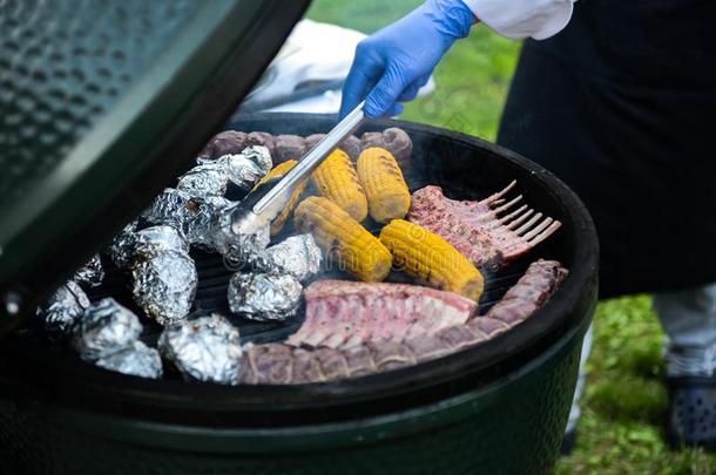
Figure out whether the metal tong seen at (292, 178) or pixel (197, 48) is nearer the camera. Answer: pixel (197, 48)
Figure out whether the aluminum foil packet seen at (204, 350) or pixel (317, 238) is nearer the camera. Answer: the aluminum foil packet seen at (204, 350)
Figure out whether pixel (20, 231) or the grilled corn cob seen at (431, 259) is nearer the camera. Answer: pixel (20, 231)
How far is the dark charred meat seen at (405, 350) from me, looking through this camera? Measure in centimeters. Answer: 132.6 cm
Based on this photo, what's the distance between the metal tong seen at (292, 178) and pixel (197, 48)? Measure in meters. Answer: 0.355 m
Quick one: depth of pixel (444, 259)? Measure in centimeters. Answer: 148.4 cm
